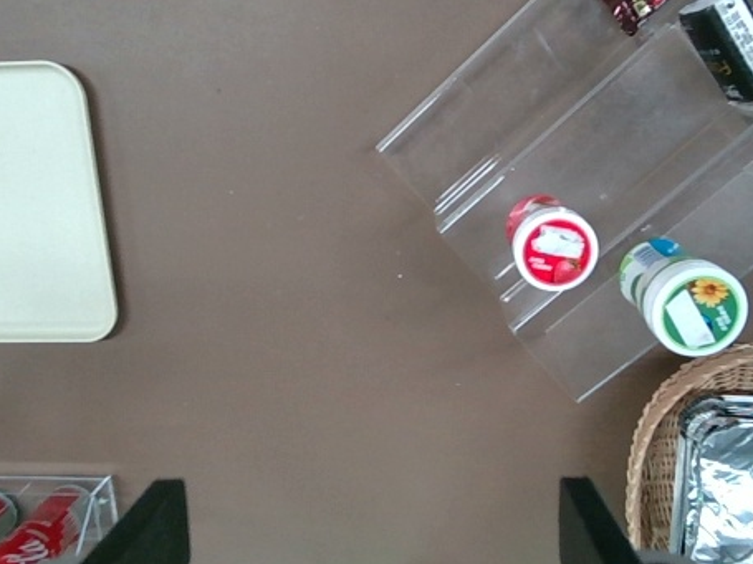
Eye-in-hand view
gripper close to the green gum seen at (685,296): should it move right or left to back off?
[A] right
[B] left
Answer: B
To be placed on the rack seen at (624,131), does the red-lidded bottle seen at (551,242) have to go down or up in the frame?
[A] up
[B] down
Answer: A
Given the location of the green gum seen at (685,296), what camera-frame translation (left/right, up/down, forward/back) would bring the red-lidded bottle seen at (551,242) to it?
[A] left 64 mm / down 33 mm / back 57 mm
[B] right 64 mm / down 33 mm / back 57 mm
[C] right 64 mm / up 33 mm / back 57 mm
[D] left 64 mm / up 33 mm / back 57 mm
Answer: B
